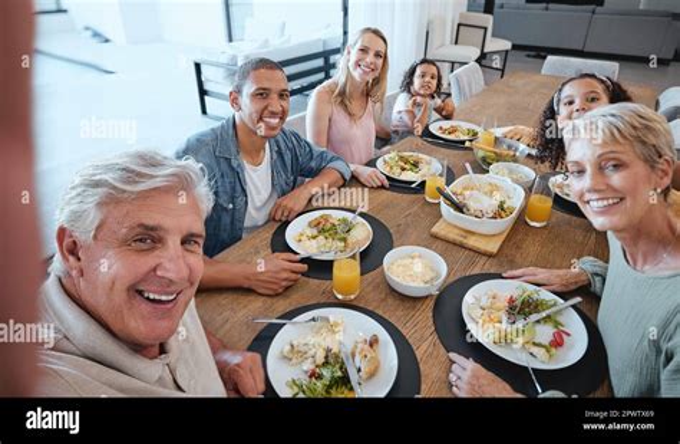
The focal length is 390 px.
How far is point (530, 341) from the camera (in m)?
0.77
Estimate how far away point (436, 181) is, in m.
1.24
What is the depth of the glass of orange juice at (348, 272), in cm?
83.9
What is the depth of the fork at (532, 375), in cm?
67.9
